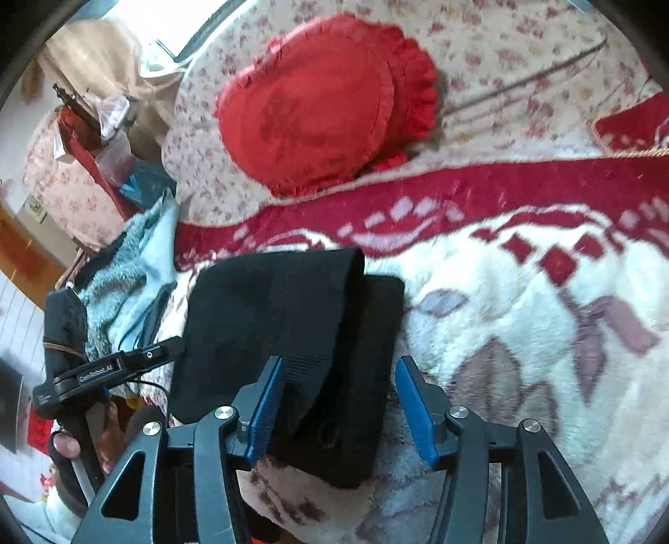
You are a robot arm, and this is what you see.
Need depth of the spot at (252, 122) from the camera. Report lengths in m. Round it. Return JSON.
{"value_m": 0.36}

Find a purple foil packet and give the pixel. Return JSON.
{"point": null}

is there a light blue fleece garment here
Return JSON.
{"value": true}

